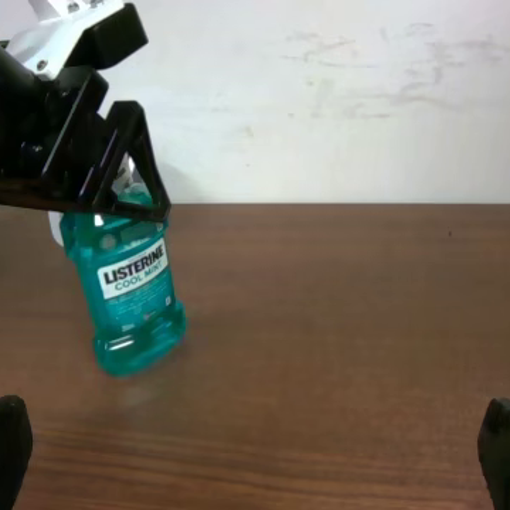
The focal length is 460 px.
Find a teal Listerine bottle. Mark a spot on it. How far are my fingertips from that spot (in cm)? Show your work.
Where the fingertips would meet: pixel (248, 422), depth ~ 9.5 cm
Teal Listerine bottle: pixel (116, 248), depth ~ 31.8 cm
Ahead = object depth - fingertip depth = 31.8 - 9.5 = 22.3 cm
Right of the fingertips ~ -9.1 cm
Down from the fingertips ~ -3.8 cm
Straight-line distance = sqrt(ahead**2 + right**2 + down**2) = sqrt(22.3**2 + (-9.1)**2 + (-3.8)**2) = 24.4 cm
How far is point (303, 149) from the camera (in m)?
0.601
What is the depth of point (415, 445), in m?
0.284
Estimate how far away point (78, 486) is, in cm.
27.3
